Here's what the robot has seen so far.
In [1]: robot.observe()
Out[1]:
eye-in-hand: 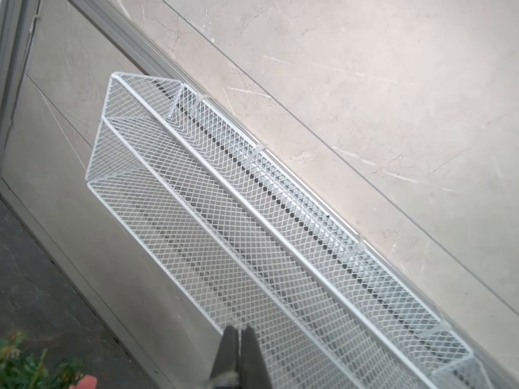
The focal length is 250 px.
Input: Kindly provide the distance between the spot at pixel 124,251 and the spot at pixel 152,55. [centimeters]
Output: around 31.0 cm
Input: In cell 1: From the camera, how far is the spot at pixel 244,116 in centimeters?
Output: around 32.0 cm
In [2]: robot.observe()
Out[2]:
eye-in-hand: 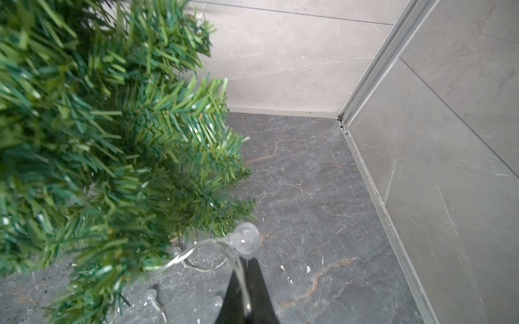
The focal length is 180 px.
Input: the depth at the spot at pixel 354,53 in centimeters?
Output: around 43.9 cm
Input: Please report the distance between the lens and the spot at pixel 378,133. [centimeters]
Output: around 49.2 cm
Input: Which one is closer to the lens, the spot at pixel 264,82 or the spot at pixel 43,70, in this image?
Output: the spot at pixel 43,70
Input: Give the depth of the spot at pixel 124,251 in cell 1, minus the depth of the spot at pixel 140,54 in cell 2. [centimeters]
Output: 32.1 cm
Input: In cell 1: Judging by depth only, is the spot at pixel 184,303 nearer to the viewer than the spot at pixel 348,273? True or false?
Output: false
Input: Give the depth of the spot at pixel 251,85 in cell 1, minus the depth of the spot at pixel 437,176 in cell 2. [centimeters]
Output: -4.9 cm
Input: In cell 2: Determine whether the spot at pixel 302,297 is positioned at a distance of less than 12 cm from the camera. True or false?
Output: false
